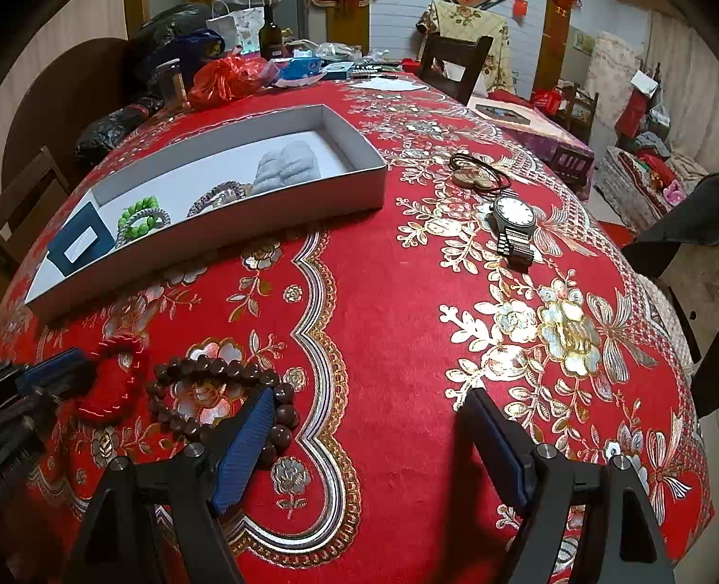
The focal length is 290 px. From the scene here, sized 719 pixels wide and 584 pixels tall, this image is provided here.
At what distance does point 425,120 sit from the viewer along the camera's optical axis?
0.361 meters

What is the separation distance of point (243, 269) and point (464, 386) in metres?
0.143

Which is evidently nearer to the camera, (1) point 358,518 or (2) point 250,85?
(1) point 358,518

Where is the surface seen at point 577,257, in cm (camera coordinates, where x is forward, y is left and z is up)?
(18.0, -17.0, 3.1)

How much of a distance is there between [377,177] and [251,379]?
145 millimetres

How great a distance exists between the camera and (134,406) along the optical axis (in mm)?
112

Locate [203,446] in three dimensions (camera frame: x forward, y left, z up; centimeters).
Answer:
(6.7, 4.7, -4.4)

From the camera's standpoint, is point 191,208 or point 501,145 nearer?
point 191,208

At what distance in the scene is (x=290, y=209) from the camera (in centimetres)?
18.1

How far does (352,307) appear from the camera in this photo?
5.94 inches

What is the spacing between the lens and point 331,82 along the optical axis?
0.589m

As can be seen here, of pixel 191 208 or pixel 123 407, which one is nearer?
pixel 123 407

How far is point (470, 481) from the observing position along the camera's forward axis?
0.094 meters

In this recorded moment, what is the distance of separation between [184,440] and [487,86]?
127.70 inches

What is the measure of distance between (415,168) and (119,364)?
0.923 feet

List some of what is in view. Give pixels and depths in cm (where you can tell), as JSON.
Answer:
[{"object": "metal wristwatch", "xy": [515, 221], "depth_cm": 18.4}, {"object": "white tray", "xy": [316, 208], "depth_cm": 18.8}, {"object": "dark brown bead bracelet", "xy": [212, 372]}, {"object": "chair", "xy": [452, 62]}, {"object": "pendant", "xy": [475, 170], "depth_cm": 24.3}, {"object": "green bead bracelet", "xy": [137, 219]}]

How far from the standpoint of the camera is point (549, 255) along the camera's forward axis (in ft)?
0.587

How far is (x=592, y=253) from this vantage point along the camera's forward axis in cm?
18.5
